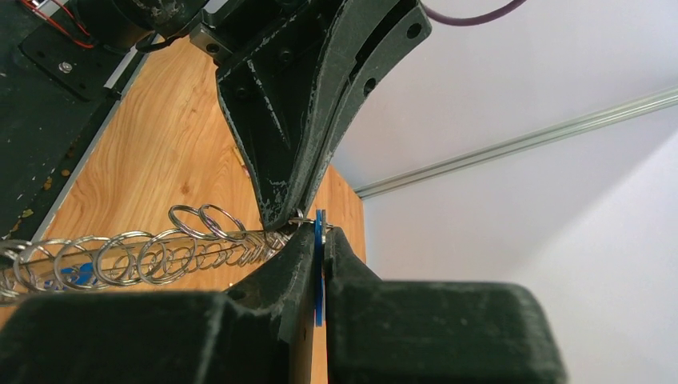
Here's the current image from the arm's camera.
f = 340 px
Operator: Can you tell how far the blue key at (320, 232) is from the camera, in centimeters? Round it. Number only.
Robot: 13
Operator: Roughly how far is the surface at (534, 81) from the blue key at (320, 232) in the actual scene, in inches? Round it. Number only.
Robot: 33
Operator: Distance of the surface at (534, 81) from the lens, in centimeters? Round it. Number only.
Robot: 79
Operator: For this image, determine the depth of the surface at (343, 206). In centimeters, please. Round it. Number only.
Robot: 91
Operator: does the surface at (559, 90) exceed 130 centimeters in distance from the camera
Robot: No
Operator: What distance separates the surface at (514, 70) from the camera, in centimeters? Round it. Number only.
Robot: 76
